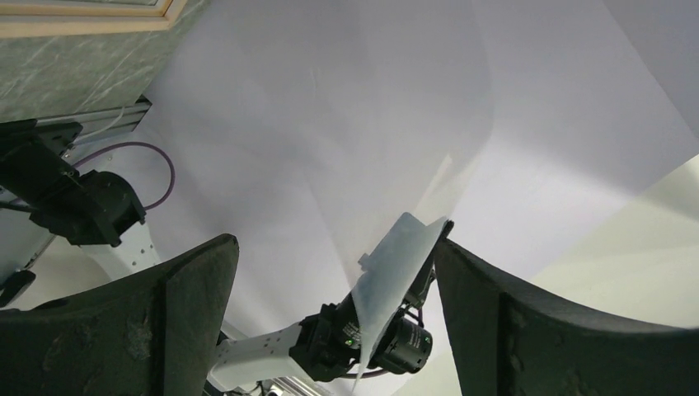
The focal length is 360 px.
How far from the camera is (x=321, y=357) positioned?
43.8cm

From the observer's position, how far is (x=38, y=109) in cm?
40.9

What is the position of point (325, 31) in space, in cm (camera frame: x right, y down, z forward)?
(-4.3, -30.6, 64.4)

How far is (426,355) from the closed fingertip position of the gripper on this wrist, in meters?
0.34

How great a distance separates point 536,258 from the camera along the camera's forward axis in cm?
81.5

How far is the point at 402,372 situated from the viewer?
439 mm

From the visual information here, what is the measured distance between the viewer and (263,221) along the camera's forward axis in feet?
2.51

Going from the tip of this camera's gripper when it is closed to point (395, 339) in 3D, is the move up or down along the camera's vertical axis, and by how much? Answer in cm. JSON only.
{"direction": "down", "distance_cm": 14.3}

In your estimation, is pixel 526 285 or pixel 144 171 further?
pixel 144 171

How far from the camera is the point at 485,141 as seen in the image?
0.72 m

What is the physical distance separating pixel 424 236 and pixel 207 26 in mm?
560

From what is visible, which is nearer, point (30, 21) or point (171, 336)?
point (171, 336)

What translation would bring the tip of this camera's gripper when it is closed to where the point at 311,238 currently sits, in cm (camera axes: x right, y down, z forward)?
(-7.4, 6.5, 63.1)

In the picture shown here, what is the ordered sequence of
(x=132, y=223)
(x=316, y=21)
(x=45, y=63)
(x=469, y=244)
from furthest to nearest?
(x=469, y=244)
(x=316, y=21)
(x=132, y=223)
(x=45, y=63)

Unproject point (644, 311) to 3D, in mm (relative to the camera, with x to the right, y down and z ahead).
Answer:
(769, 289, 916)

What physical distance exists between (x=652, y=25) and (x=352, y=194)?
0.63 m

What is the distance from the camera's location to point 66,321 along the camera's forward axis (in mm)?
61

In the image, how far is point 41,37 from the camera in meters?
0.33

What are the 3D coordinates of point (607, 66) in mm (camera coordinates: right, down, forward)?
(498, -258, 678)

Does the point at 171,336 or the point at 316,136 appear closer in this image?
the point at 171,336

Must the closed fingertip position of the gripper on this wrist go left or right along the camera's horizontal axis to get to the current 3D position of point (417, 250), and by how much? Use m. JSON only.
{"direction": "right", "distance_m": 0.072}

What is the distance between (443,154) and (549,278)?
450 millimetres

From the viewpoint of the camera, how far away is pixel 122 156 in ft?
2.33

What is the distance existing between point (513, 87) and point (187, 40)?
0.62 m

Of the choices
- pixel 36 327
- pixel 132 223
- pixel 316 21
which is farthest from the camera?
pixel 316 21

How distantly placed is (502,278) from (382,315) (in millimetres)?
305
